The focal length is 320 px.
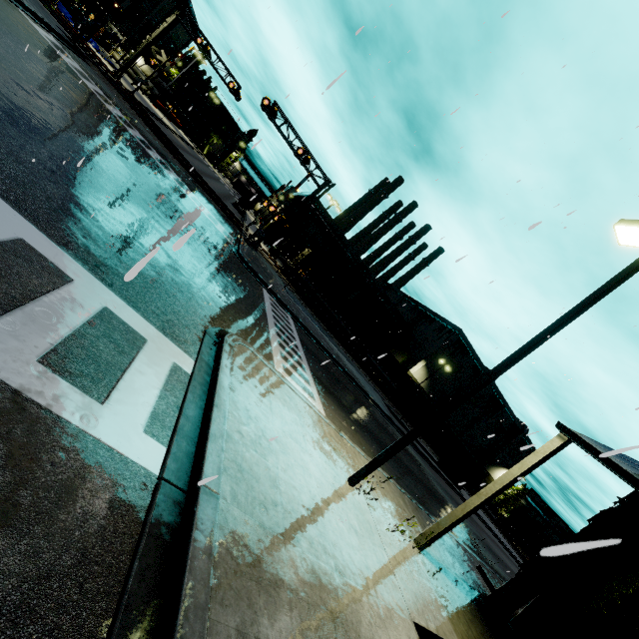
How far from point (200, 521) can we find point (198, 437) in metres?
1.45

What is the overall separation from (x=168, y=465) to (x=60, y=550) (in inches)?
55.5

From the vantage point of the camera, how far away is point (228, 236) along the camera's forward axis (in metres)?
22.3

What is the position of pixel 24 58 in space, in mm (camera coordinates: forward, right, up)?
(10711, -9891, 8753)

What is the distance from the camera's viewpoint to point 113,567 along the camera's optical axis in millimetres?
2768

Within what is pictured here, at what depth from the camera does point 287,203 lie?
85.8 feet

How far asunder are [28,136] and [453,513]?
14285 mm

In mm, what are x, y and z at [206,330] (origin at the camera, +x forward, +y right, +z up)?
(7762, -2753, -279)

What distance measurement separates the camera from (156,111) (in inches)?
1752

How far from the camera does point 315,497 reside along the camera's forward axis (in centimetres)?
612

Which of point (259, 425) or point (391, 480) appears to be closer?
point (259, 425)

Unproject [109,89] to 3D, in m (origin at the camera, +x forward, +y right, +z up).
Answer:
(22.56, -14.84, 16.25)

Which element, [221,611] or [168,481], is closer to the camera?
[221,611]

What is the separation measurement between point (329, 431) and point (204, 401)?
17.4ft

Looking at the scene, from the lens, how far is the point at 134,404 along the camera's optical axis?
425 cm

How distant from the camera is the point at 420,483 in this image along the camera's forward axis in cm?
1911

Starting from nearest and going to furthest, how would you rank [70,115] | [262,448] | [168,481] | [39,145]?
1. [168,481]
2. [262,448]
3. [39,145]
4. [70,115]

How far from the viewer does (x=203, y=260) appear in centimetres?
1228

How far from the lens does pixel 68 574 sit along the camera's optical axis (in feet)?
8.14

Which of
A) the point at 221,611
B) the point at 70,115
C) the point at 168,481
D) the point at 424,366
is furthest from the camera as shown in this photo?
the point at 424,366

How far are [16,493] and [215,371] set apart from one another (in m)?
3.91

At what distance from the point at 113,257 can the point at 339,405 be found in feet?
36.9

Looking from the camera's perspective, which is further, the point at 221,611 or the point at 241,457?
the point at 241,457
